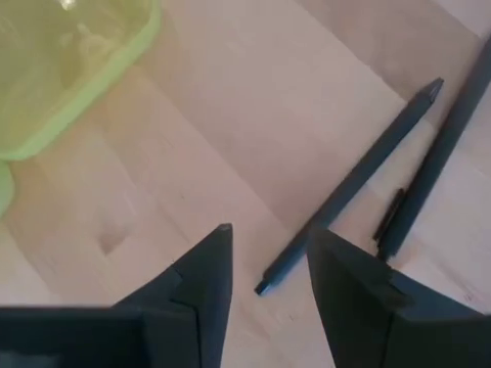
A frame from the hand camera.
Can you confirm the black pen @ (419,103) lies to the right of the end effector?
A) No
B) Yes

B

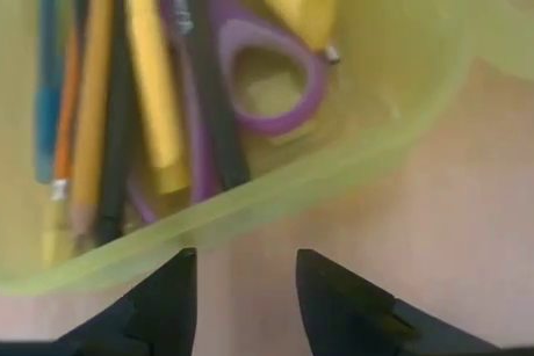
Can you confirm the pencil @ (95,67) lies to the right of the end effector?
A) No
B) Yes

A

